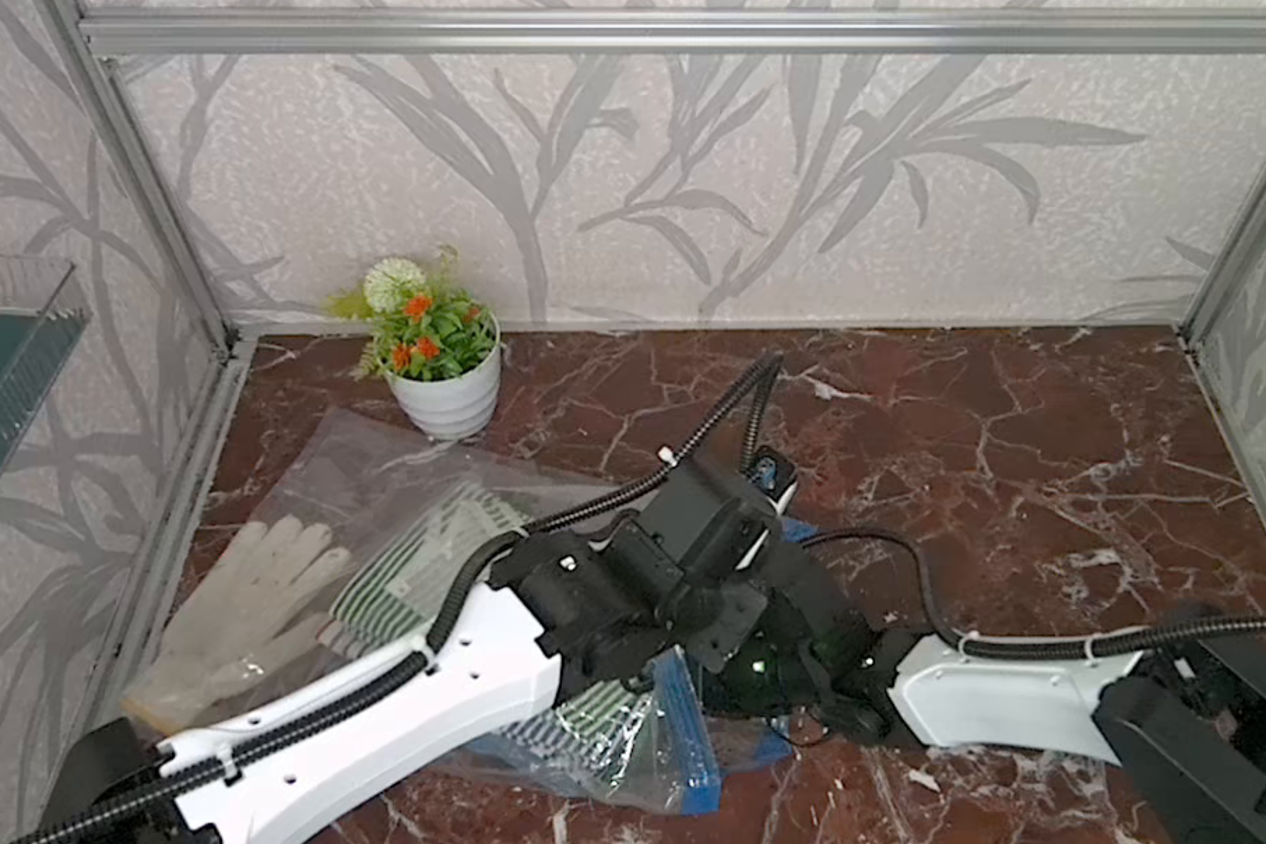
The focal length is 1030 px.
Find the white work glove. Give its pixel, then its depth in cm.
(270, 570), 101.6 cm
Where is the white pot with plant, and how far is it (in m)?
(436, 345), 1.006 m
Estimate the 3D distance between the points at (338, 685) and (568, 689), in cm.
12.1
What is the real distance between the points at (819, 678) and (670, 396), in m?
0.506
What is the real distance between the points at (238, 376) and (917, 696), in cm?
90.0
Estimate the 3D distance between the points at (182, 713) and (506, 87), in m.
0.665
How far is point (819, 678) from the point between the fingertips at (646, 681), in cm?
21.3
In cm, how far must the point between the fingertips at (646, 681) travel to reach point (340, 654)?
28.2
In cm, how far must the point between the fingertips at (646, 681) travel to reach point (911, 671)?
29.3
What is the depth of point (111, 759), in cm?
43.3
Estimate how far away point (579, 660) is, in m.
0.530
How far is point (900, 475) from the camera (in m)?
1.104
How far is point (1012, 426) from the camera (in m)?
1.153
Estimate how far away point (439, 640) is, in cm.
50.4
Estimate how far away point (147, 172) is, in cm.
106.2
